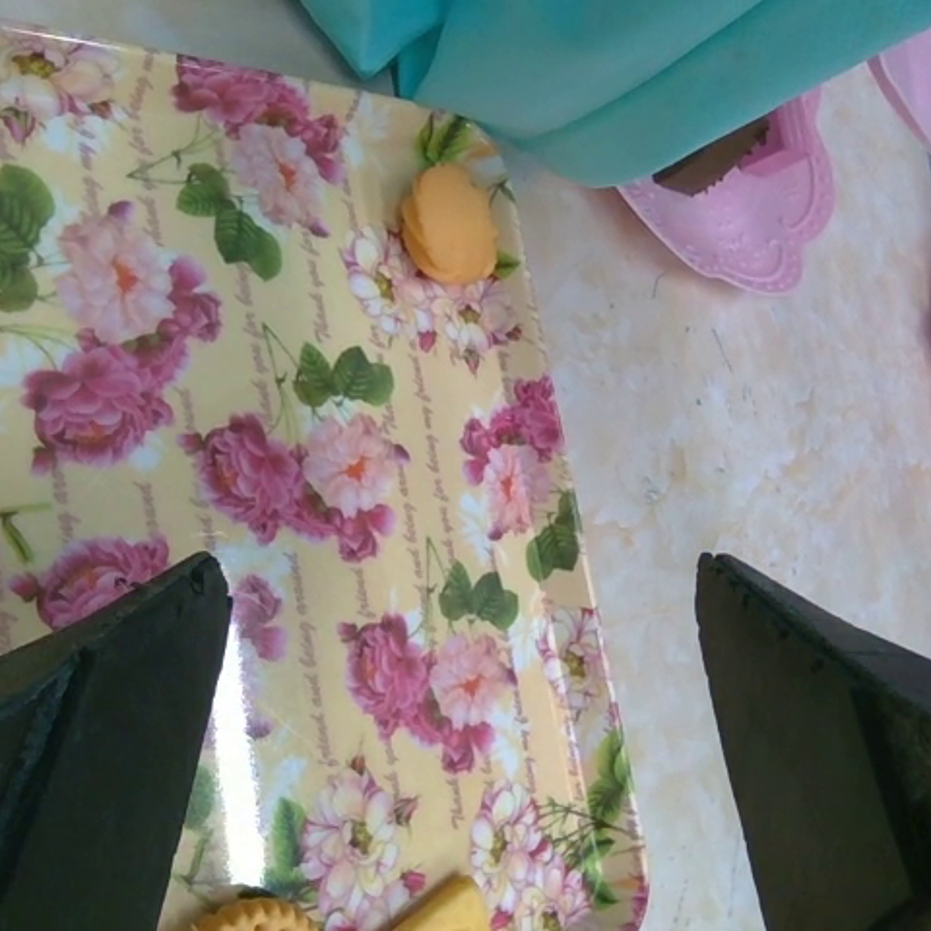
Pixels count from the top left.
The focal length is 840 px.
(1) Which side of the image centre is crowded by the teal cloth seen at <608, 82>, left or right?
A: left
B: right
Solution: B: right
(2) If the teal cloth seen at <608, 82> is the target, which direction of camera turn would worsen the aim, right or left?
A: left
B: right
Solution: A: left
